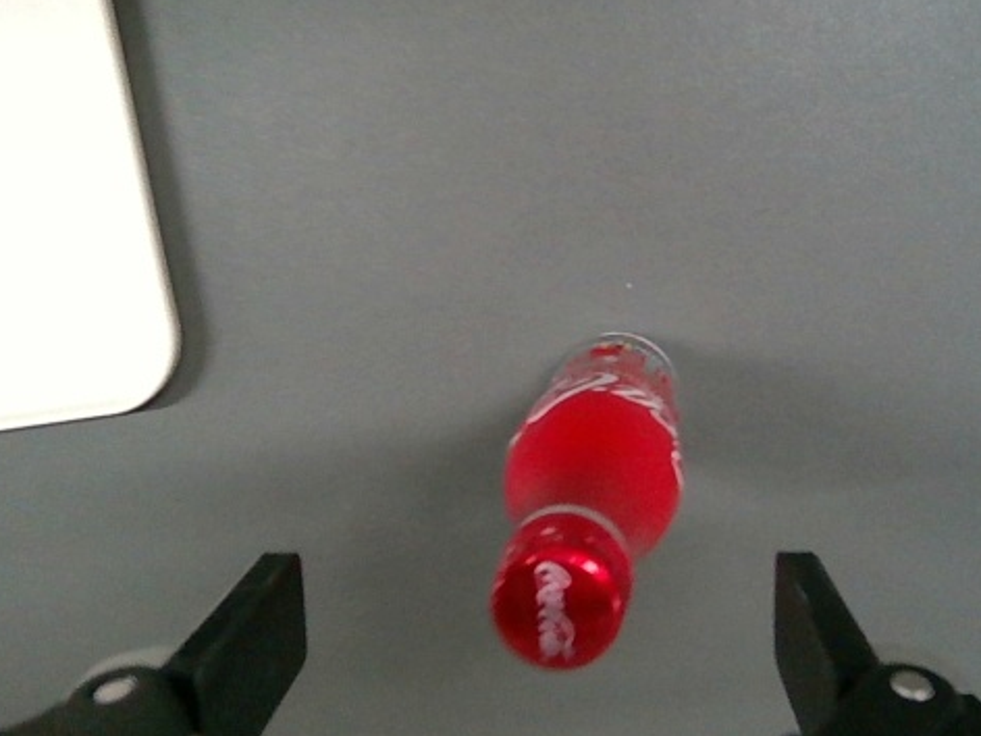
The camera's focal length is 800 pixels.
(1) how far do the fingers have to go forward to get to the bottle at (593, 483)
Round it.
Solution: 1 inch
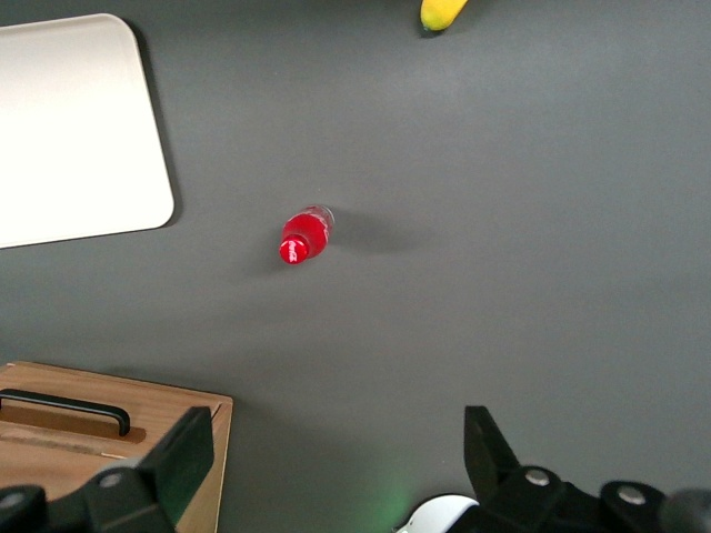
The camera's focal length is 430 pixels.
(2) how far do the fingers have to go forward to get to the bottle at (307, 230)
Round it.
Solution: 12 inches
